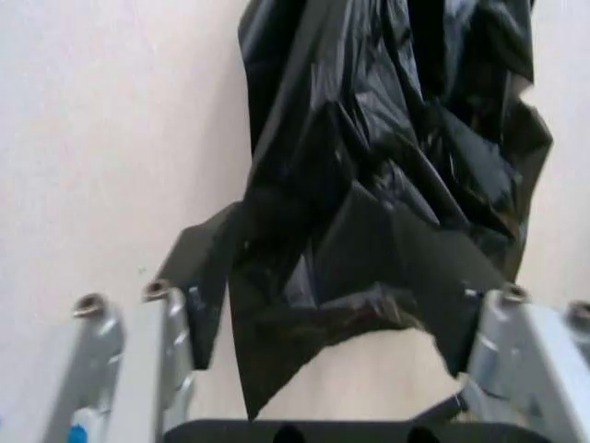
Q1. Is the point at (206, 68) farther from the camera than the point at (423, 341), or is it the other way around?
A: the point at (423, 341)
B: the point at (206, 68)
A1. A: the point at (423, 341)

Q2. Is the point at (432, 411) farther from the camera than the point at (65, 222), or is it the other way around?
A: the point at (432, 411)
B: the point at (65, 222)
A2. A: the point at (432, 411)

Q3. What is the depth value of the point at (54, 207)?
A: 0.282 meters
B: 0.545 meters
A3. A: 0.282 meters

